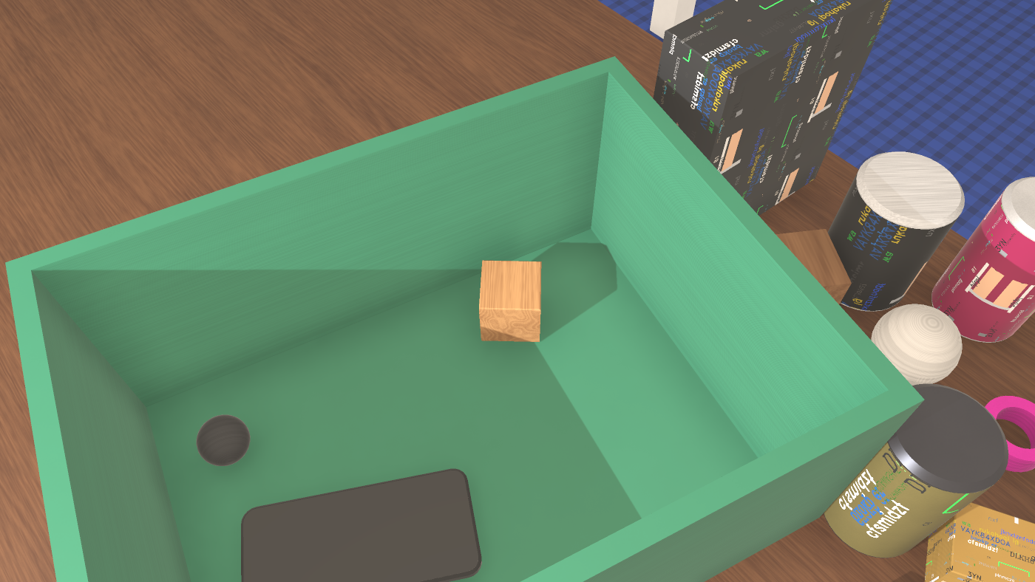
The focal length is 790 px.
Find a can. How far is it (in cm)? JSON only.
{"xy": [921, 475], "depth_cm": 42.4}
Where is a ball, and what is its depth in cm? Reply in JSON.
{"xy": [223, 440], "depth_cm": 52.8}
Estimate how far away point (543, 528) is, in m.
0.525
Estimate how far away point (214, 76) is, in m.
0.797
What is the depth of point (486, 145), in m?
0.538
